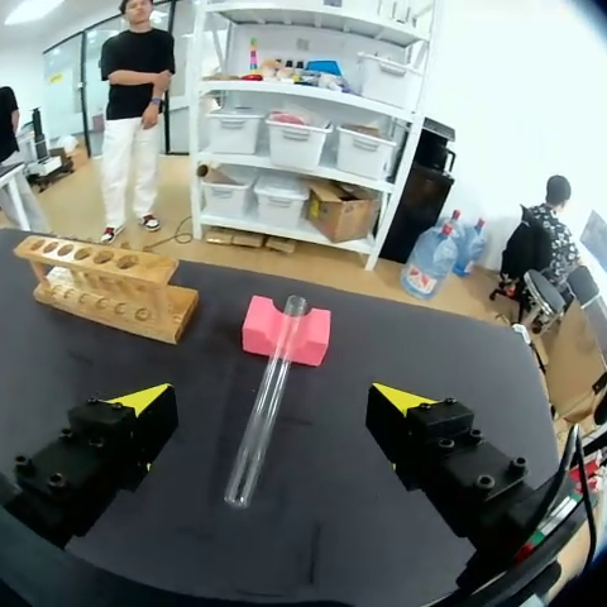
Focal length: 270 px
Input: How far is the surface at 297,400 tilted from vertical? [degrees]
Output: 90 degrees.
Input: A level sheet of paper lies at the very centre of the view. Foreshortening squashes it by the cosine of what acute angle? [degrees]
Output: 44 degrees.
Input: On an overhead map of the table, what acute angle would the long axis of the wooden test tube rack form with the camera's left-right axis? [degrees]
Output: 4 degrees.
